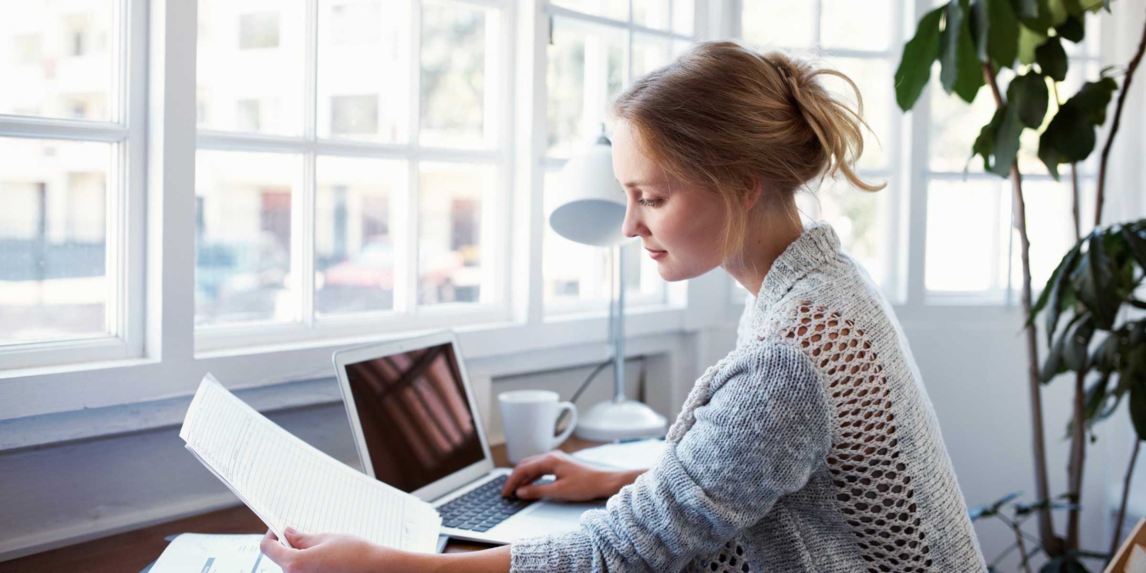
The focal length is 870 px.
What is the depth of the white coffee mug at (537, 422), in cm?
167.6
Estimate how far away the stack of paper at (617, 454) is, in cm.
167.7
